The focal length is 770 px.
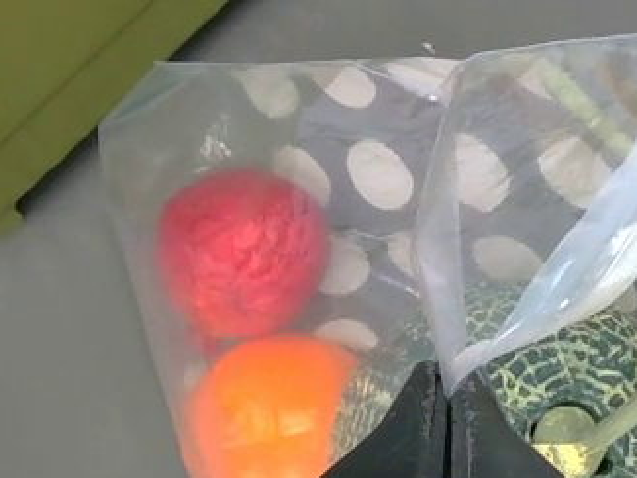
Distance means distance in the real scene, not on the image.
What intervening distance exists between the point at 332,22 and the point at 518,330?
0.29m

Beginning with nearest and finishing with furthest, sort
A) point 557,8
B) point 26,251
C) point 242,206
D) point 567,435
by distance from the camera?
point 567,435, point 242,206, point 557,8, point 26,251

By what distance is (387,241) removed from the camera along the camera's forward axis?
1.050 ft

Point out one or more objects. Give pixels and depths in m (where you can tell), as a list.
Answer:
- dark green netted pumpkin (620, 410): 0.190 m
- orange round fruit (269, 416)
- red round fruit (240, 247): 0.300 m

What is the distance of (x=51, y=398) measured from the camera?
14.57 inches

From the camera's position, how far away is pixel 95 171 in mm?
398

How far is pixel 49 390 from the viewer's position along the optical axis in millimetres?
371

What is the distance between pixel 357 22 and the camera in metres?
0.38

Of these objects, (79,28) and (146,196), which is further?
(146,196)

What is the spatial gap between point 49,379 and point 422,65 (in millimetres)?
226

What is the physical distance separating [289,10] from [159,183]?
0.353 feet

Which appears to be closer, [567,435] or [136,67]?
[567,435]

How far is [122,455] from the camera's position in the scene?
0.35m

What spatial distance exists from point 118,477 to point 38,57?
17.9 centimetres

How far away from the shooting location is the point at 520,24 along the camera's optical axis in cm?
36.0

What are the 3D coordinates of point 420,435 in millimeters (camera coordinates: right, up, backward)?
(14, -27, -103)

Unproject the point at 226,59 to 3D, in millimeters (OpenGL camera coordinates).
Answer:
(-44, 88, -396)

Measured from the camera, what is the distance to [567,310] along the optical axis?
119 millimetres
